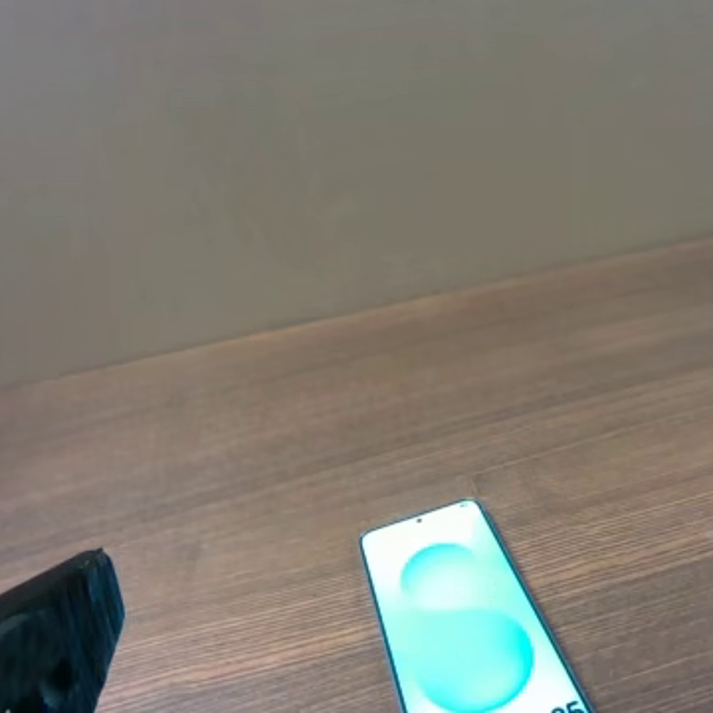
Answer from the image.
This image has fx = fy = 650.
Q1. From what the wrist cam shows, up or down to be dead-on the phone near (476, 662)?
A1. down

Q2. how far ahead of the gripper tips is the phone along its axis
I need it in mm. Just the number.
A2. 115

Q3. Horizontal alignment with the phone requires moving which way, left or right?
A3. right

